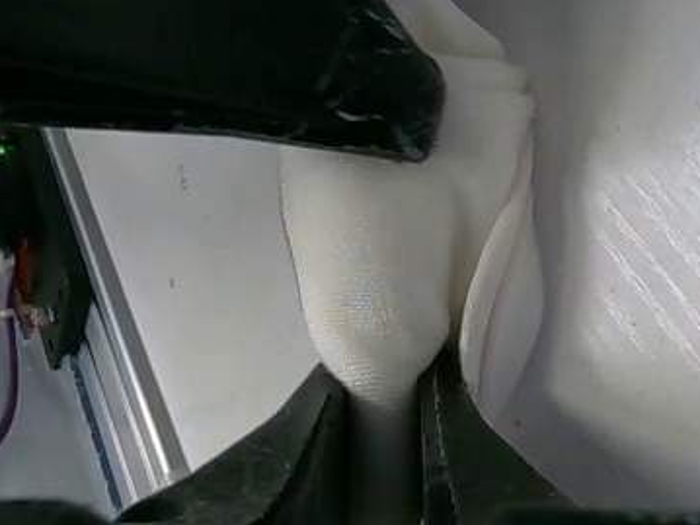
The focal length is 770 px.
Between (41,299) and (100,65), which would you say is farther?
(41,299)

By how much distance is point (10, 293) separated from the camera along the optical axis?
479 mm

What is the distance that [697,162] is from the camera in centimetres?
10.4

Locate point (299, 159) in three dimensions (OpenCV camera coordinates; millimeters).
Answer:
(-8, -17, 125)

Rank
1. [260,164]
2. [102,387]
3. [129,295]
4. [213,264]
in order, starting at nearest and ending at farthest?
1. [260,164]
2. [213,264]
3. [129,295]
4. [102,387]

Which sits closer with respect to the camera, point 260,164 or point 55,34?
point 55,34

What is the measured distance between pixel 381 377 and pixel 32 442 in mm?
442

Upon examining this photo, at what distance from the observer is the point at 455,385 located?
0.396 ft

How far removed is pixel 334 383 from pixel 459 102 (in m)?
0.05

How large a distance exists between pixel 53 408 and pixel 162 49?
0.39 meters

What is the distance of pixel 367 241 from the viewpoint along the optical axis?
12.2 cm

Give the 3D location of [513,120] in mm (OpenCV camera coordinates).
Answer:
(27, -23, 125)

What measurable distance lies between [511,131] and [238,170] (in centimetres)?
11.8

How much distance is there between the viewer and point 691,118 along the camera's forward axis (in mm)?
105

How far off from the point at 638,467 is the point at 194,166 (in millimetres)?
178

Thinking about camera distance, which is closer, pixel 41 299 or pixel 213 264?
pixel 213 264

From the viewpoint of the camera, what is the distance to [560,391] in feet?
0.43

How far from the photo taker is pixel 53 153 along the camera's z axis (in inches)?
15.49

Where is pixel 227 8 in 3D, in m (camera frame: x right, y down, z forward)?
(-0.015, -0.032, 0.099)

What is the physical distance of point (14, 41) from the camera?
0.321 feet

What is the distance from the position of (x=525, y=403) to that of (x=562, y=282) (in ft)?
0.08

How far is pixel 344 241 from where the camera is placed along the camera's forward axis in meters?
0.12

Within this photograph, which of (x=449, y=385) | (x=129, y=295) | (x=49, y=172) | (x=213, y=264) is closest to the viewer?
(x=449, y=385)
